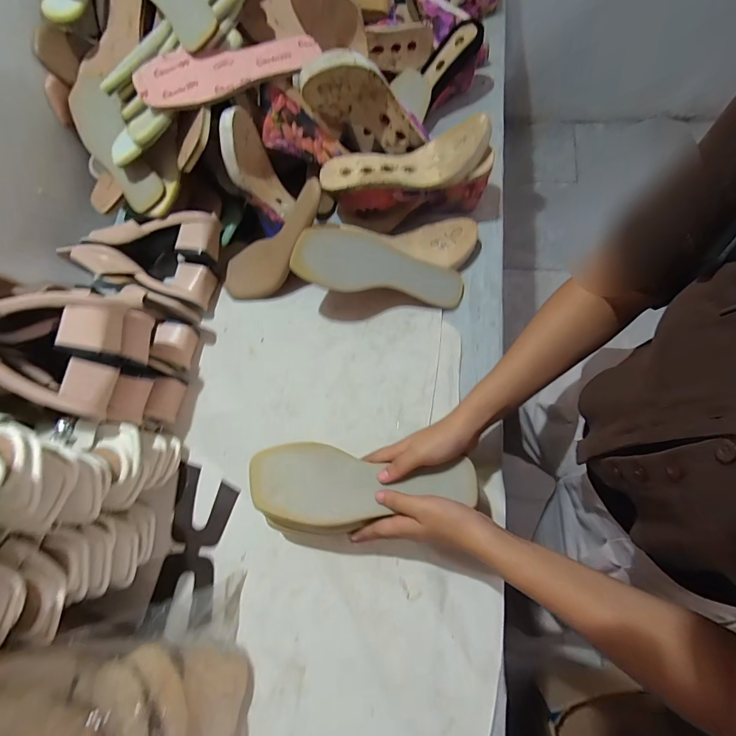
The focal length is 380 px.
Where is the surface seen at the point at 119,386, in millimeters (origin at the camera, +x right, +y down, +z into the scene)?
(-301, 22, 458)

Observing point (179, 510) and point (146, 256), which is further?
point (146, 256)

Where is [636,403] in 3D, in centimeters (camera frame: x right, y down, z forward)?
(20.5, 2.7, 28.8)

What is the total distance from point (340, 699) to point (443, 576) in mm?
170

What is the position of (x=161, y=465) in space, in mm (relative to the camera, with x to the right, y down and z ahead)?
(-282, 133, 516)

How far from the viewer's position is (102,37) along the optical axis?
589 mm

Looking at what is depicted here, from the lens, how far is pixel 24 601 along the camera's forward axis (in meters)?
0.348

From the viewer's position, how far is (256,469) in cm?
41.5

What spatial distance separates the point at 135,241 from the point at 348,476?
47.2 cm

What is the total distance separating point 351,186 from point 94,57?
457 mm

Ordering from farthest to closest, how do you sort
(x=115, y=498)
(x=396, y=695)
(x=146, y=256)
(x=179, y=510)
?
(x=146, y=256) > (x=179, y=510) > (x=115, y=498) > (x=396, y=695)

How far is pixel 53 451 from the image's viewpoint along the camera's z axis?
0.385 meters

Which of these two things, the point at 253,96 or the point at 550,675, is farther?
the point at 550,675

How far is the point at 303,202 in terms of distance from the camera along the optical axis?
0.531 meters

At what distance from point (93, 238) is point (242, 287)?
229 millimetres

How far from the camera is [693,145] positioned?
1.335 meters

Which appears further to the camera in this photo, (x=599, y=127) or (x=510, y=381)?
(x=599, y=127)

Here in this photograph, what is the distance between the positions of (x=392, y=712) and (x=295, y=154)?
71.9cm

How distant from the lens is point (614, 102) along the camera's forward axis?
1433mm

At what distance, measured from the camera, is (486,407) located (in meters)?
0.387

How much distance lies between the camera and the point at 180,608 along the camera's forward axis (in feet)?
1.492

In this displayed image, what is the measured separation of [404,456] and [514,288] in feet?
3.704

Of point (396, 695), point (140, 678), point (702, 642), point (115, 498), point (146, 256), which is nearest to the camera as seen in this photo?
point (702, 642)
